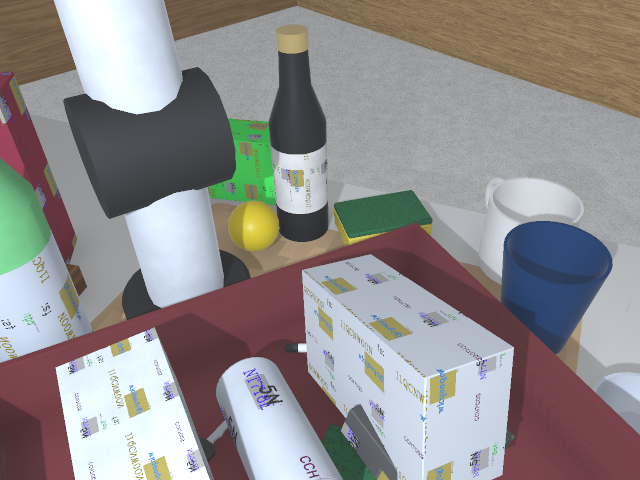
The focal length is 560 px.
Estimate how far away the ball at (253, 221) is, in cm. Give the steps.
True size ~ 5.4 cm
Edge pixels: (253, 201), (253, 251)
Size in pixels = 251 - 201 = 50 px
Distance = focal length * true size / size in pixels = 560 * 5.4 / 50 = 60.5 cm
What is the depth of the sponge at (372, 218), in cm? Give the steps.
True size ~ 10.4 cm
Edge pixels: (335, 223), (427, 212)
Size in pixels = sqrt((427 - 335)**2 + (223 - 212)**2) = 93 px
Distance = focal length * true size / size in pixels = 560 * 10.4 / 93 = 62.6 cm
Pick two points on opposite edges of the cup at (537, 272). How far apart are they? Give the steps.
True size ~ 7.9 cm
Edge pixels: (503, 251), (589, 304)
Size in pixels = sqrt((589 - 503)**2 + (304 - 251)**2) = 101 px
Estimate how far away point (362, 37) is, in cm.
346.2
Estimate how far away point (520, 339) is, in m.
0.440
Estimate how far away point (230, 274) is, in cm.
55.3
